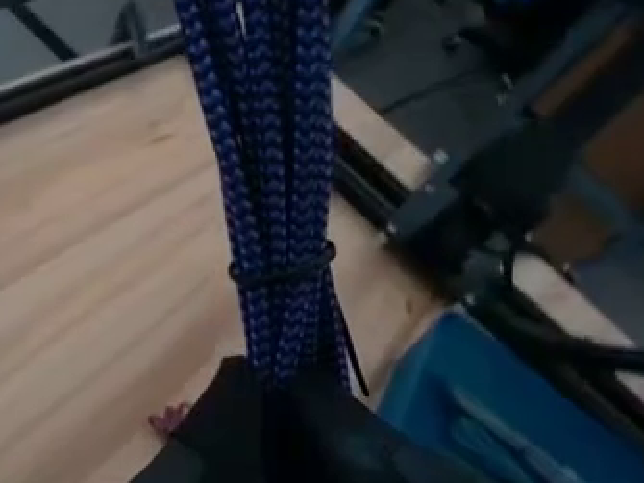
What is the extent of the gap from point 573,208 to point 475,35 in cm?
155.7

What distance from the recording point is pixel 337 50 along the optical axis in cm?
267.6

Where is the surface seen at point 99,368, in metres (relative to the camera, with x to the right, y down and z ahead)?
(-0.164, 0.093, 0.435)

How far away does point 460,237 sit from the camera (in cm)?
67.9

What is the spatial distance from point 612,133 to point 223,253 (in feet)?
6.718

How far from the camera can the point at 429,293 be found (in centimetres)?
69.3

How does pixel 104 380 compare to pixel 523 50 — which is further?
pixel 523 50

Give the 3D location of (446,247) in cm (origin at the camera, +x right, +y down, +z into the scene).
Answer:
(12.7, 0.8, 68.4)

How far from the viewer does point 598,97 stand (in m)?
0.585

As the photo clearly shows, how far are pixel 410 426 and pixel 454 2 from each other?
3.757 m

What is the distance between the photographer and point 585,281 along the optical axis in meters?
2.606

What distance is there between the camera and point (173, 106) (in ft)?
2.172

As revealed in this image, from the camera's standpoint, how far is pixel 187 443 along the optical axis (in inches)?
2.77

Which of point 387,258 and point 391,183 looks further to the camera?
point 391,183

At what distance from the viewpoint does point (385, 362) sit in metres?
0.595

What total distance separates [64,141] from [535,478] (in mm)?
533

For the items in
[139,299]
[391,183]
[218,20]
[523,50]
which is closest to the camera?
[218,20]

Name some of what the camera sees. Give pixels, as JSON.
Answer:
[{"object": "dark blue cable", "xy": [264, 147]}]
